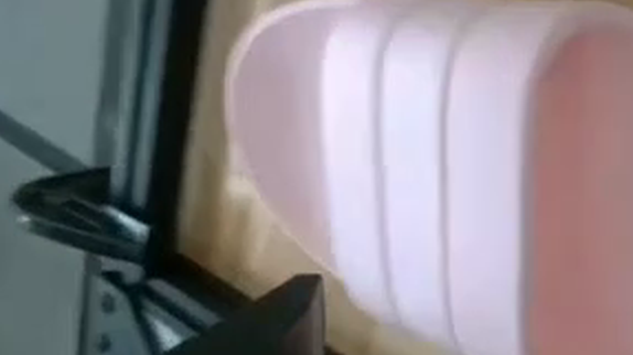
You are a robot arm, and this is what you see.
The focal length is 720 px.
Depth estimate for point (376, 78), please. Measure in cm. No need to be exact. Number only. 18
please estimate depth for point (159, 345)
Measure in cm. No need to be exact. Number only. 30
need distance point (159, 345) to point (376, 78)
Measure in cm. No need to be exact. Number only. 18
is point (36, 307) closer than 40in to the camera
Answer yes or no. no
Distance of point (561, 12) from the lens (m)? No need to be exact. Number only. 0.16
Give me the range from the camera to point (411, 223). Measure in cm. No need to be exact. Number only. 18
